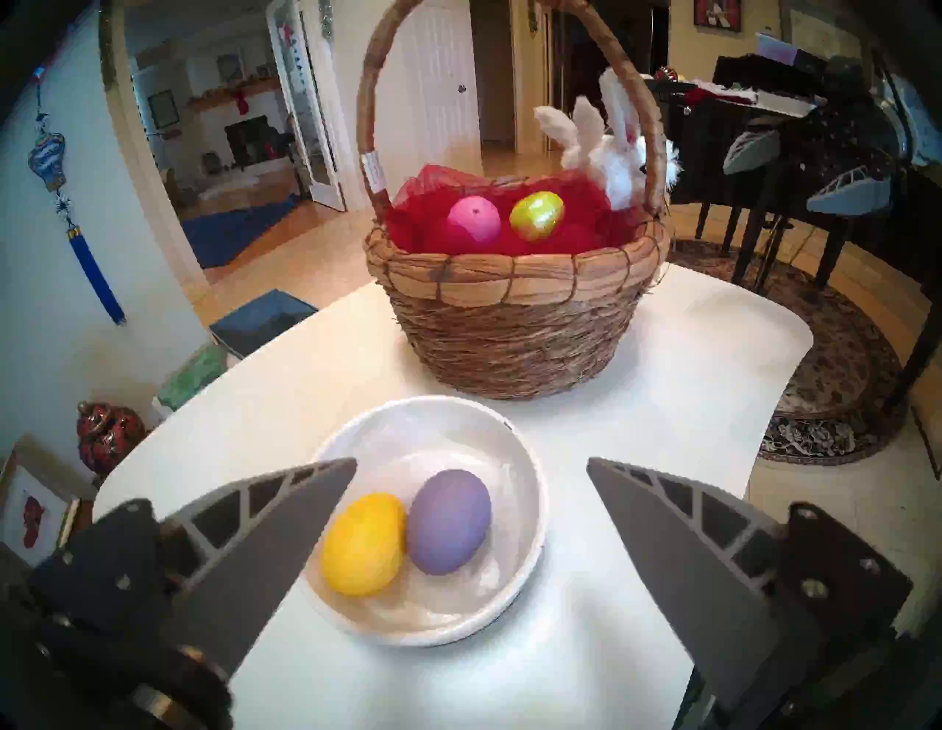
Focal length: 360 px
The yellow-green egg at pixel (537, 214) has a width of 41 mm.
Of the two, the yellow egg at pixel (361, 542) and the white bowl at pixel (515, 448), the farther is the white bowl.
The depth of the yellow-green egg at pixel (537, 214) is 258 mm.
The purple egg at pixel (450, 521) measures 41 mm across.
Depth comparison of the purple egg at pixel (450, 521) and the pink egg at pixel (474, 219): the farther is the pink egg.
